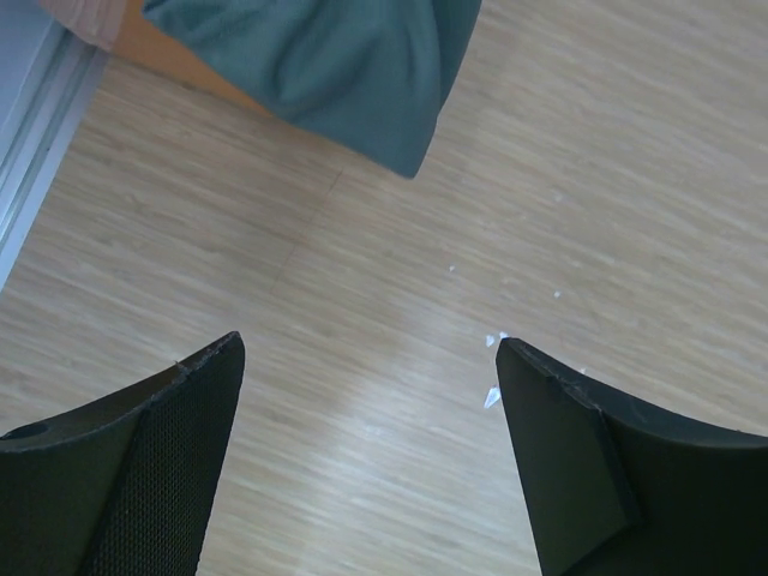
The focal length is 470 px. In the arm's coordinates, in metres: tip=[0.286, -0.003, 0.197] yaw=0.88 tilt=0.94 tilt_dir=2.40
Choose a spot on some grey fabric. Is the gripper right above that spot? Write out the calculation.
Grey fabric: pixel (358, 72)
Spot straight below the gripper: (358, 332)
Offset right in the picture ≈ -0.004 m
Offset up in the picture ≈ 0.103 m
Picture right, in the arm's axes = (cos(yaw), sin(yaw)) = (cos(0.88), sin(0.88)) = (0.637, 0.771)
Picture up, in the arm's axes = (-sin(yaw), cos(yaw)) = (-0.771, 0.637)
Move = offset right * picture right + offset up * picture up = -0.004 * (0.637, 0.771) + 0.103 * (-0.771, 0.637) = (-0.082, 0.063) m
New position = tip + move = (0.286, -0.003) + (-0.082, 0.063) = (0.204, 0.060) m
Length of the move = sqrt((-0.082)^2 + 0.063^2) = 0.103 m
Lined up (within 0.02 m)? 0.103 >= 0.02, so no
